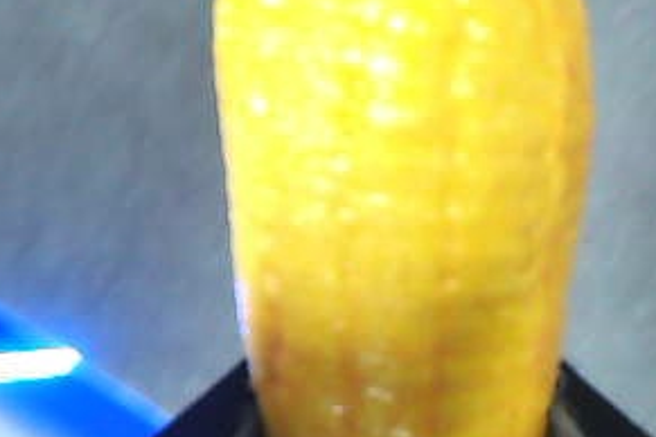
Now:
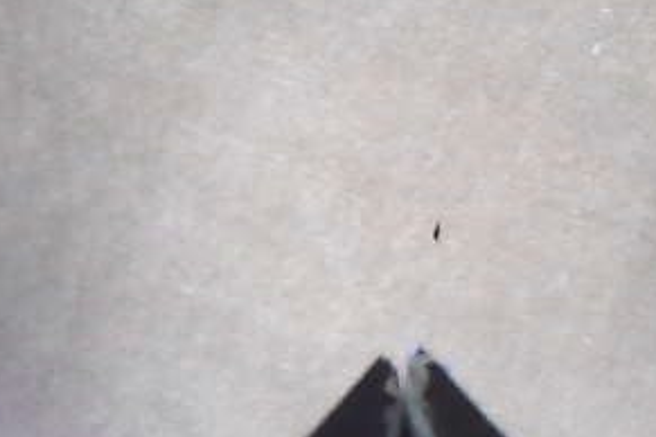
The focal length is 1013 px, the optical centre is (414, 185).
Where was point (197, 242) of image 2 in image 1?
hidden
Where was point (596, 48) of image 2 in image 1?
out of view
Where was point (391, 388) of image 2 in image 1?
on the gripper
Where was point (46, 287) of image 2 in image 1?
hidden
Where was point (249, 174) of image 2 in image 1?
hidden
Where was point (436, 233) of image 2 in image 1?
out of view
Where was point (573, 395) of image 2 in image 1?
out of view
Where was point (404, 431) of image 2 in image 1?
on the gripper
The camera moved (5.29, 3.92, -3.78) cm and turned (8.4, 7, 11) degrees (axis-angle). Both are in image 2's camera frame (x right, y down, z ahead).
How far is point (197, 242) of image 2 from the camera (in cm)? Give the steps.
Same point in image 1: hidden, so can't triangulate
Depth by eye ≈ 35.6 cm
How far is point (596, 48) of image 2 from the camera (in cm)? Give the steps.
Same point in image 1: out of view, so can't triangulate
Depth by eye ≈ 36.8 cm
